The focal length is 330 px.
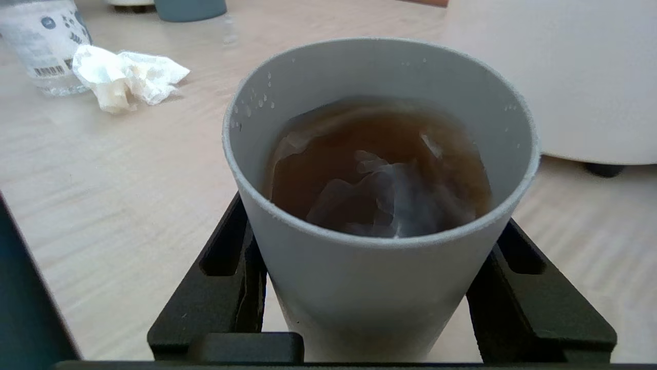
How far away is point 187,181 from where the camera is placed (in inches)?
10.02

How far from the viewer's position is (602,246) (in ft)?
0.624

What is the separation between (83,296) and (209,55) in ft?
1.199

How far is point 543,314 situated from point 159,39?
597 mm

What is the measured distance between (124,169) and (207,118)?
9.0 cm

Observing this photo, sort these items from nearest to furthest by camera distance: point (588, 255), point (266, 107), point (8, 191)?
point (266, 107), point (588, 255), point (8, 191)

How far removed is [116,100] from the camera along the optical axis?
1.050ft

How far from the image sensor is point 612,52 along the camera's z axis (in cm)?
19.5

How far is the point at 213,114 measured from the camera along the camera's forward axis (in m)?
0.330

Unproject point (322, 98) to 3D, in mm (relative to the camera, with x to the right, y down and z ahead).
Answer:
(-3, -32, 118)

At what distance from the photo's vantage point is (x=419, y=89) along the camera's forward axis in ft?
0.366

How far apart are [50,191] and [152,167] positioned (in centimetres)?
7.2

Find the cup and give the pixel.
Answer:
(359, 293)

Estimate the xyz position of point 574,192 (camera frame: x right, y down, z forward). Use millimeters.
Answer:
(166, 2, 224)

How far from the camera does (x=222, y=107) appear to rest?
34.1 cm

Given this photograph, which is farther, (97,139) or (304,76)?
(97,139)

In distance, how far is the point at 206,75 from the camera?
40.2 centimetres

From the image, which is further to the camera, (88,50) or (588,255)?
(88,50)
